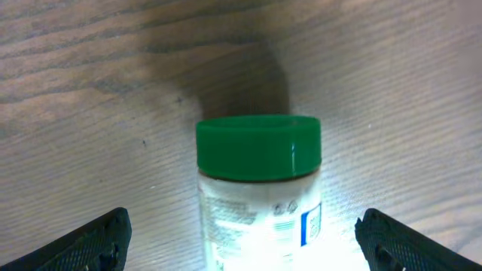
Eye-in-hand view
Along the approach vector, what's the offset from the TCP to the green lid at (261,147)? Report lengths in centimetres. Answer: 1.8cm along the approach axis.
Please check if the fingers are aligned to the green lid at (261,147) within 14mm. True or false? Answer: False.
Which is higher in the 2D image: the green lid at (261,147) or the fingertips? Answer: The green lid at (261,147) is higher in the 2D image.
